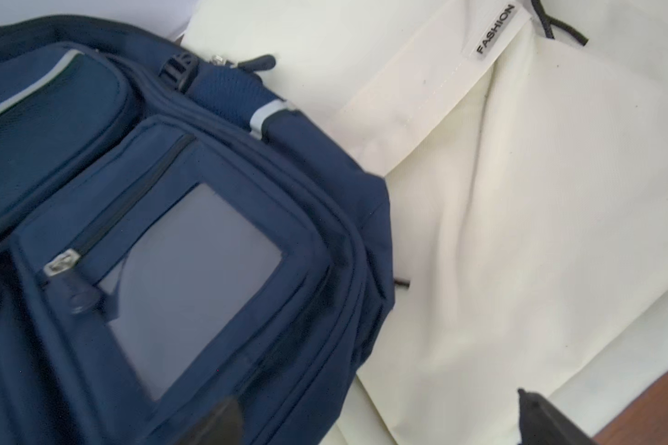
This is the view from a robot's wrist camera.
quick check: the navy backpack located at x=152, y=230 left or right of the tool tip
Reply in plain English.
With respect to the fingers, the navy backpack located at x=152, y=230 is located on the left.
left or right for the zipper slider located at x=78, y=295
Reply in plain English.
In this image, the zipper slider located at x=78, y=295 sits on the gripper's left.
Looking through the gripper camera, what's the vertical distance between the gripper's aim line and the navy backpack located at x=152, y=230? Reply in plain English.
Measured in the wrist cam image, the navy backpack located at x=152, y=230's vertical distance from the end effector's aim line is 0.009 m up.
How far in front of the tool tip does the zipper slider located at x=78, y=295 sit along the approach axis, ignoring sideways offset? Reply in plain English.
Along where the gripper points, the separation between its tips and the zipper slider located at x=78, y=295 is 0.078 m.
